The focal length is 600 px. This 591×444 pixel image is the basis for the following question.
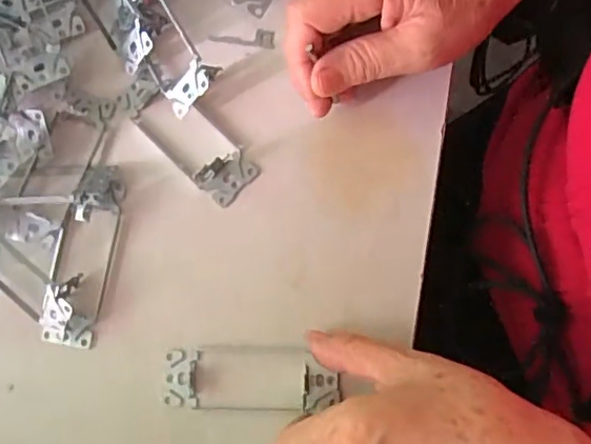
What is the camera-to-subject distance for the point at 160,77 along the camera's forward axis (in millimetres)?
400

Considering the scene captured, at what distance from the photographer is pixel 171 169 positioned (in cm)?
38.6

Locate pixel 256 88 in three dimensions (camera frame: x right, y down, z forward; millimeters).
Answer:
(-26, -87, 393)

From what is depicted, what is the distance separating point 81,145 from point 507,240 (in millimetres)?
292

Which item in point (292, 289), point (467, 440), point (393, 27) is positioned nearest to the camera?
point (467, 440)

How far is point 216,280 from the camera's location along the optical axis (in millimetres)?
371

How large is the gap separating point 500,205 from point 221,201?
0.633 feet

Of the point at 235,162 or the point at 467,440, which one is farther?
the point at 235,162

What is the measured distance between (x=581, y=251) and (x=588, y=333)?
0.172 ft

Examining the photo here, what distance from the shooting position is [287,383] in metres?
0.355

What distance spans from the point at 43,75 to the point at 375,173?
216mm

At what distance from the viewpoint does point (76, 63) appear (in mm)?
404

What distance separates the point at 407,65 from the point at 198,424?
0.238 meters

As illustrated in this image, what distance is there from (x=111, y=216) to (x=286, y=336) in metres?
0.136

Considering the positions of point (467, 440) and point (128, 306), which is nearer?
point (467, 440)

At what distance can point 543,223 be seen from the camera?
0.392 metres

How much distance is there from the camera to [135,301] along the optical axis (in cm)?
37.5

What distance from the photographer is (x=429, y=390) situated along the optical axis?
0.282 metres

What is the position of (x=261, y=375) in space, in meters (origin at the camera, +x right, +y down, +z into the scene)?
(-0.020, 0.091, 0.359)

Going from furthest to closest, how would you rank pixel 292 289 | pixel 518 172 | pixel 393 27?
pixel 518 172 > pixel 292 289 > pixel 393 27

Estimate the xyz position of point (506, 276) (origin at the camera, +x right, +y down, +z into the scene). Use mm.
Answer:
(141, 36, 402)

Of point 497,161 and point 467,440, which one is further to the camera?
point 497,161

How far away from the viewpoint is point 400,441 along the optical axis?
26.6 cm
